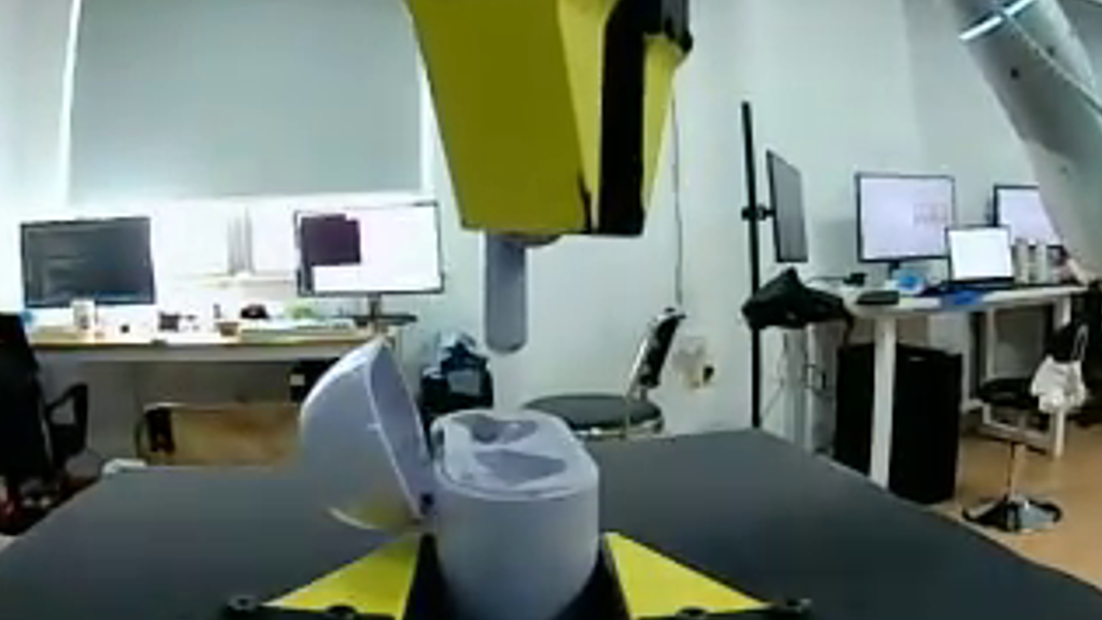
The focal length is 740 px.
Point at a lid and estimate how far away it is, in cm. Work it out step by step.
Location: (365, 457)
Edge pixels: (332, 368), (396, 528)
Size in pixels = √((396 − 332)² + (528 − 368)²) = 172 px
Real size ≈ 2.6 cm
Depth = focal length × real size / size in pixels = 740 × 2.6 / 172 = 11.2 cm
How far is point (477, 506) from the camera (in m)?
0.096
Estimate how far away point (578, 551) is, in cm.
9.9
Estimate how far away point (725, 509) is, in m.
0.518
